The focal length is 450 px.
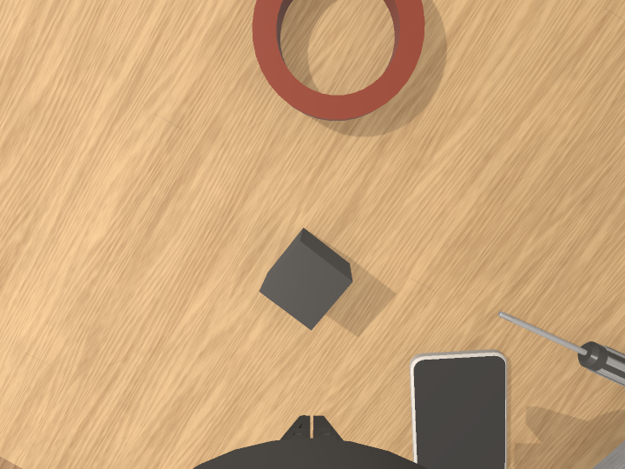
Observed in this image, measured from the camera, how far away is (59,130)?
12.63 inches

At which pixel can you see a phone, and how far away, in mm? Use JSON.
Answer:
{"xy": [459, 409], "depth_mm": 345}

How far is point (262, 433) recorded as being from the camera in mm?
365

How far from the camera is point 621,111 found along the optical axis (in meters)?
0.304

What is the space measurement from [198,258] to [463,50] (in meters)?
0.234

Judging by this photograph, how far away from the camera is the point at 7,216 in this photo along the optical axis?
335 millimetres

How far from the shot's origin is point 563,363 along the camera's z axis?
1.126 ft

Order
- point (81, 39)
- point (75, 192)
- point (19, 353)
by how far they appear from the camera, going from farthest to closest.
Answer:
point (19, 353) → point (75, 192) → point (81, 39)

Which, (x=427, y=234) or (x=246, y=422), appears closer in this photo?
(x=427, y=234)

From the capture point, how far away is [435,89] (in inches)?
12.04

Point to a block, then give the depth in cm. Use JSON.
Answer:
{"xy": [307, 279], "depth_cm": 29.2}

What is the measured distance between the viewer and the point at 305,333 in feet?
1.134

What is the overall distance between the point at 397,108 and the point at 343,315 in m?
0.154

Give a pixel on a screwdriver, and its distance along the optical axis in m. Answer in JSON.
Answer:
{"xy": [587, 353], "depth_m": 0.327}

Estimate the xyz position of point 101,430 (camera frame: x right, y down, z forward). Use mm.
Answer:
(-172, 160, 370)

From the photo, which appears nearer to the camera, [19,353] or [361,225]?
[361,225]

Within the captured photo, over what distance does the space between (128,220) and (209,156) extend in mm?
78

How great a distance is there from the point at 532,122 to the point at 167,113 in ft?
0.821

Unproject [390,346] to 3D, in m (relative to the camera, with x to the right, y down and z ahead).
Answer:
(0.059, 0.086, 0.346)

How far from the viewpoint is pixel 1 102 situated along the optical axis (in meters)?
0.318
